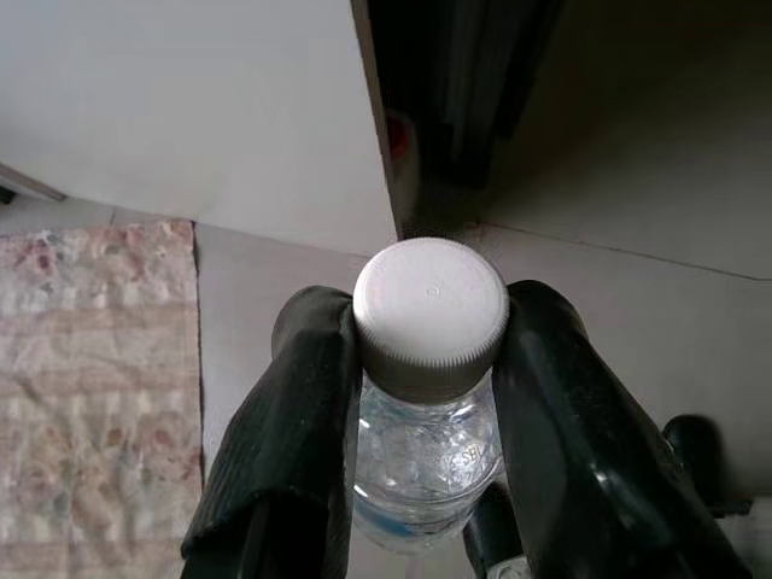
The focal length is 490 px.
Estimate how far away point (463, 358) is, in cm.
8.0
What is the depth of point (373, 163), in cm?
36.3
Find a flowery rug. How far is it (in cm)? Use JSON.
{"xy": [100, 407], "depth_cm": 75.7}
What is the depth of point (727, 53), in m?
0.880
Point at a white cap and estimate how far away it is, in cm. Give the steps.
Location: (430, 300)
Edge pixels: (418, 238), (448, 399)
Apparent span = √((448 - 418)² + (399 - 238)²) = 164 px
Real span ≈ 3.0 cm
Distance from the camera = focal length · real span / apparent span = 490 · 3.0 / 164 = 9.0 cm
